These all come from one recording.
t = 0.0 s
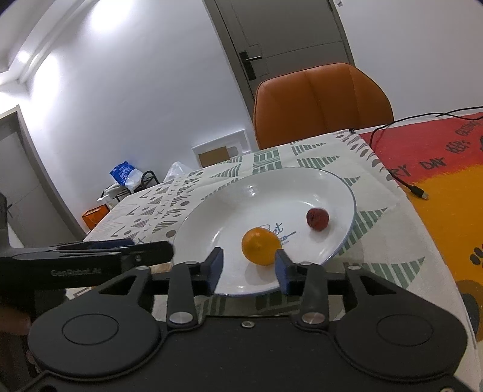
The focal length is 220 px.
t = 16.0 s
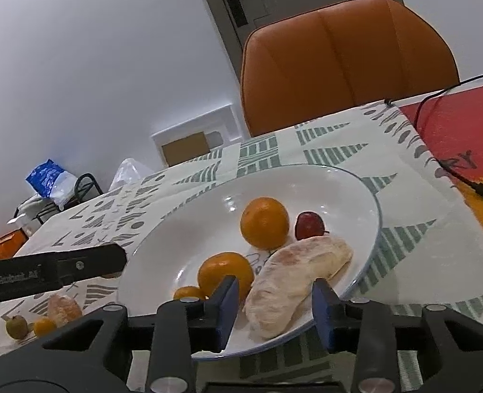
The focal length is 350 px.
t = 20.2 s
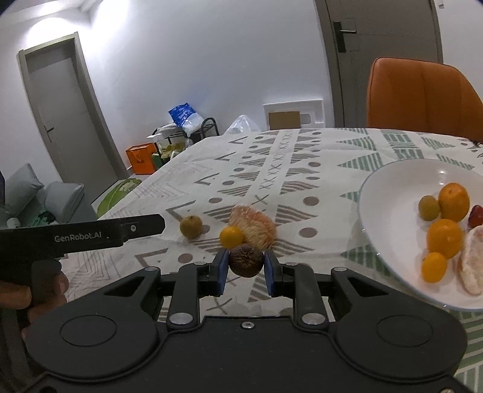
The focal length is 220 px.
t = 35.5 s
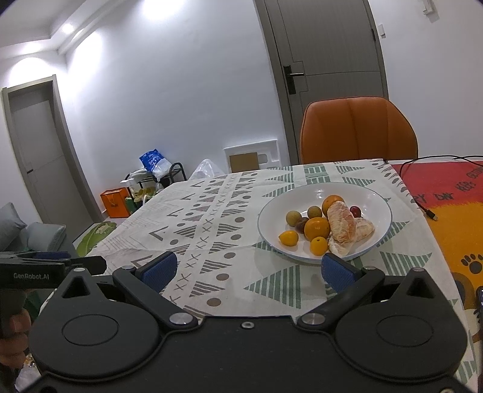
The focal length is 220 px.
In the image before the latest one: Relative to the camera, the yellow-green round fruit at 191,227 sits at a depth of 25.6 cm.
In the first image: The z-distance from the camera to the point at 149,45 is 136.8 cm.
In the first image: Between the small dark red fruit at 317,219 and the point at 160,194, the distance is 41.8 cm.
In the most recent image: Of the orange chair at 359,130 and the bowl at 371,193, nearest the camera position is the bowl.
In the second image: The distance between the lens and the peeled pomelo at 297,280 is 22.3 cm.
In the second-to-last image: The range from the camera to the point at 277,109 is 160.9 cm.
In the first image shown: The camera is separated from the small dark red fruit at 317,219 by 22.1 cm.
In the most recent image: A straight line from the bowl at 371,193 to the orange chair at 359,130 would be 55.6 cm long.
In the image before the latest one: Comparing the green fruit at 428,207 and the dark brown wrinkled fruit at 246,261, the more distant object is the green fruit.
